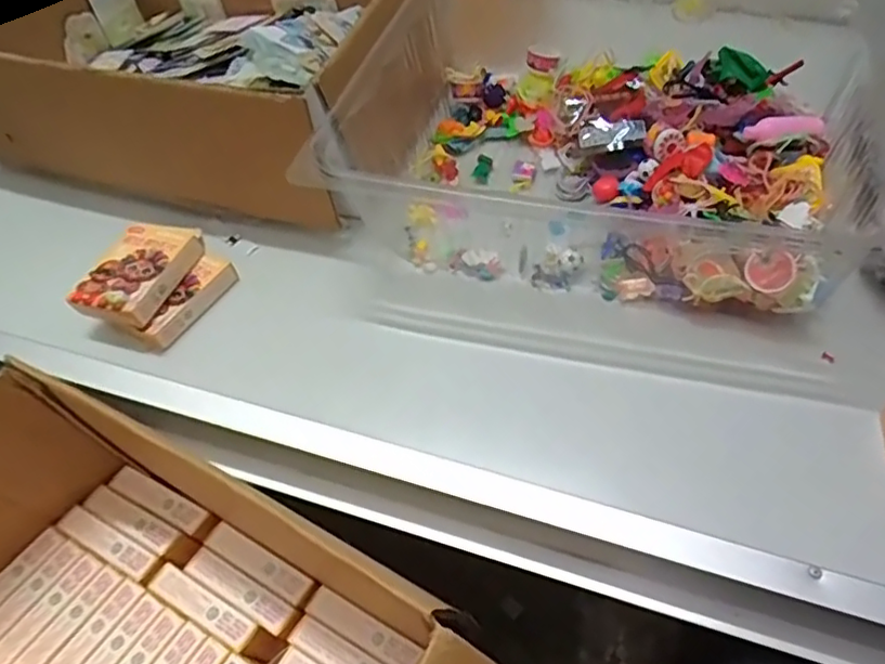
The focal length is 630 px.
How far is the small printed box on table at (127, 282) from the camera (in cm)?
54.7
